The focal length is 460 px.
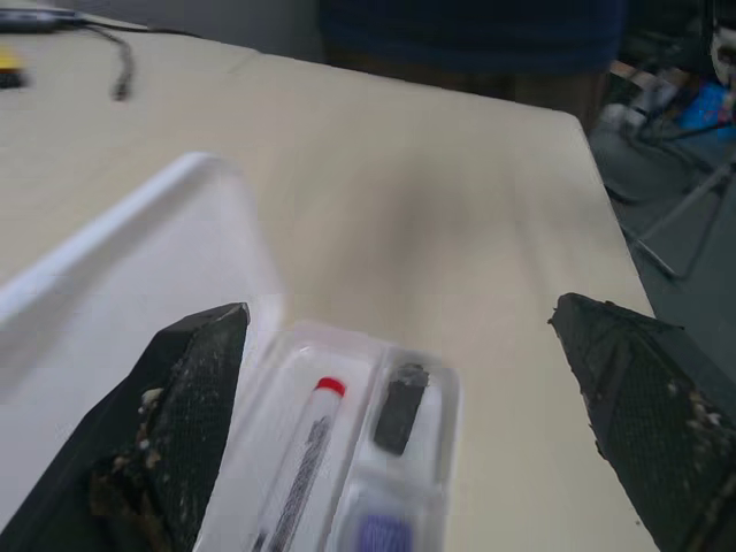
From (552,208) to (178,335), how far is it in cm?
35.7

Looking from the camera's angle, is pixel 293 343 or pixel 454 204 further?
pixel 454 204

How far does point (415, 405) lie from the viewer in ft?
0.692

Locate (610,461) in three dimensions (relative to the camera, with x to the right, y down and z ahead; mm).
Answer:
(43, 33, 82)

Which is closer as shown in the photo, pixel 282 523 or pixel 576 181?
pixel 282 523

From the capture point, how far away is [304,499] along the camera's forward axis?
0.175 metres

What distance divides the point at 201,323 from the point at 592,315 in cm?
7.4

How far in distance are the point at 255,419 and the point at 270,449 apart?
0.049ft

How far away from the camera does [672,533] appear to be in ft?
0.218

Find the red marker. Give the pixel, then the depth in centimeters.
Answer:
(304, 460), 18.7 centimeters

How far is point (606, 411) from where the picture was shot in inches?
3.26

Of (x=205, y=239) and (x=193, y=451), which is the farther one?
(x=205, y=239)

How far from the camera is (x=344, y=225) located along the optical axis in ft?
1.050

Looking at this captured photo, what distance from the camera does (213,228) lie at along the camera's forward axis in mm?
172

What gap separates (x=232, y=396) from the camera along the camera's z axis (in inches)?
3.62

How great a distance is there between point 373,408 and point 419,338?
53mm

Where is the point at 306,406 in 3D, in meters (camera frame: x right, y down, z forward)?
(-0.028, 0.057, 0.206)

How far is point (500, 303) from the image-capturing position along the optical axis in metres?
0.279
